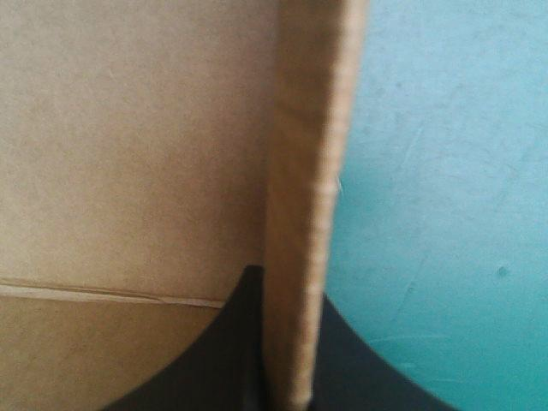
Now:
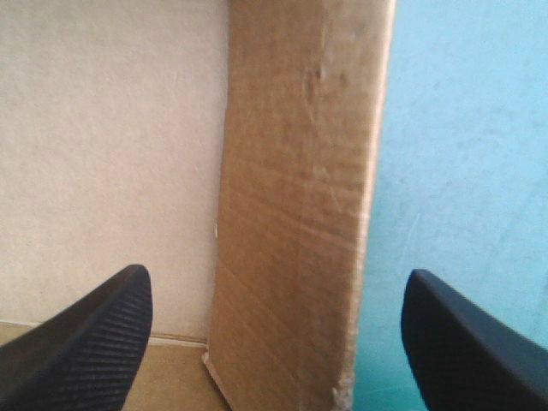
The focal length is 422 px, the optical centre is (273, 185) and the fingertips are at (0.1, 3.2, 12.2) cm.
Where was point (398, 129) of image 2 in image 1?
[394, 15]
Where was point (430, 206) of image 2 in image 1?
[434, 118]
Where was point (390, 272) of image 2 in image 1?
[381, 204]
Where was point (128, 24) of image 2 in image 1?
out of view
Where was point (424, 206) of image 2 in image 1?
[427, 118]
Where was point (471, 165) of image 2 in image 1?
[489, 63]
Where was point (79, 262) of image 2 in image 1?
out of view
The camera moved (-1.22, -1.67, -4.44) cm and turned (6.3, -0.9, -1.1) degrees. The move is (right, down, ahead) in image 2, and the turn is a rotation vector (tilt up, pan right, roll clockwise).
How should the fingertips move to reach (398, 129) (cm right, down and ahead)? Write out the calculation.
Match in image 1: (394, 15)
Lens distortion: small
Without the rotation = (394, 15) rotated by (-6.3, 0.9, 1.1) degrees = (399, 69)
Shift in y = 69 − 129 = -60 px
Pixels from centre = 69 − 185 = -116 px
Depth = (focal length × move down − pixels from centre × move ahead) / shift = (422 × (-1.67) − (-116) × (-4.44)) / (-60) = (-704.74 − 515.04) / (-60) = -1219.78 / (-60) = 20.3 cm
Right of the camera = (x − centre x) × depth / focal length = (398 − 273) × 20.3 / 422 = 6.0 cm
Down from the camera = (y − centre y) × depth / focal length = (129 − 185) × 20.3 / 422 = -2.7 cm
Offset = (right, down, depth) − fingertips = (6.0, -2.7, 20.3) − (0.1, 3.2, 12.2) = (5.9, -5.9, 8.1) cm
Between the fingers? no
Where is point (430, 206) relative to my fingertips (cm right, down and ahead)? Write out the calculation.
Match in image 1: (434, 118)
Lens distortion: small
Without the rotation = (434, 118) rotated by (-6.3, 0.9, 1.1) degrees = (441, 168)
Shift in y = 168 − 206 = -38 px
Pixels from centre = 168 − 185 = -17 px
Depth = (focal length × move down − pixels from centre × move ahead) / shift = (422 × (-1.67) − (-17) × (-4.44)) / (-38) = (-704.74 − 75.48) / (-38) = -780.22 / (-38) = 20.5 cm
Right of the camera = (x − centre x) × depth / focal length = (430 − 273) × 20.5 / 422 = 7.6 cm
Down from the camera = (y − centre y) × depth / focal length = (206 − 185) × 20.5 / 422 = 1.0 cm
Offset = (right, down, depth) − fingertips = (7.6, 1.0, 20.5) − (0.1, 3.2, 12.2) = (7.5, -2.2, 8.3) cm
Between the fingers? no
